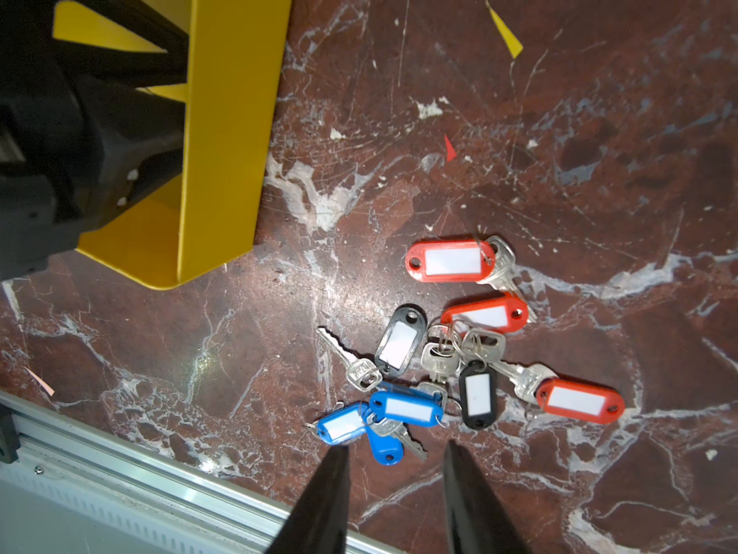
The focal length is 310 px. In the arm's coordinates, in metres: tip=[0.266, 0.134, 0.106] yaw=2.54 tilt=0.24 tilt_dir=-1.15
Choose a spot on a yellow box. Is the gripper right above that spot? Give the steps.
Yellow box: at (187, 228)
Spot straight below the gripper: (431, 310)
Gap right in the image ≈ -0.102 m
Gap up in the image ≈ 0.054 m
Image right, in the arm's axes = (cos(yaw), sin(yaw)) = (cos(2.54), sin(2.54)) = (-0.824, 0.566)
Image up, in the arm's axes = (-sin(yaw), cos(yaw)) = (-0.566, -0.824)
Move = gap right * image right + gap up * image up = -0.102 * (-0.824, 0.566) + 0.054 * (-0.566, -0.824) = (0.053, -0.102) m
Goal = tip + move = (0.266, 0.134) + (0.053, -0.102) = (0.319, 0.032) m
Length of the move = sqrt(0.053^2 + (-0.102)^2) = 0.115 m
Lined up (within 0.02 m)? 0.115 >= 0.02, so no
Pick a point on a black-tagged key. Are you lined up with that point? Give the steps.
Black-tagged key: at (478, 377)
Spot straight below the gripper: (431, 310)
Gap right in the image ≈ 0.030 m
Gap up in the image ≈ -0.036 m
Image right, in the arm's axes = (cos(yaw), sin(yaw)) = (cos(2.54), sin(2.54)) = (-0.824, 0.566)
Image up, in the arm's axes = (-sin(yaw), cos(yaw)) = (-0.566, -0.824)
Move = gap right * image right + gap up * image up = 0.030 * (-0.824, 0.566) + (-0.036) * (-0.566, -0.824) = (-0.004, 0.047) m
Goal = tip + move = (0.266, 0.134) + (-0.004, 0.047) = (0.262, 0.181) m
Length of the move = sqrt((-0.004)^2 + 0.047^2) = 0.047 m
Lined up (within 0.02 m)? 0.047 >= 0.02, so no
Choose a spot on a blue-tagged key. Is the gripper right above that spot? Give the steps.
Blue-tagged key: at (339, 427)
Spot straight below the gripper: (431, 310)
Gap right in the image ≈ -0.064 m
Gap up in the image ≈ -0.092 m
Image right, in the arm's axes = (cos(yaw), sin(yaw)) = (cos(2.54), sin(2.54)) = (-0.824, 0.566)
Image up, in the arm's axes = (-sin(yaw), cos(yaw)) = (-0.566, -0.824)
Move = gap right * image right + gap up * image up = -0.064 * (-0.824, 0.566) + (-0.092) * (-0.566, -0.824) = (0.105, 0.040) m
Goal = tip + move = (0.266, 0.134) + (0.105, 0.040) = (0.371, 0.174) m
Length of the move = sqrt(0.105^2 + 0.040^2) = 0.112 m
Lined up (within 0.02 m)? 0.112 >= 0.02, so no
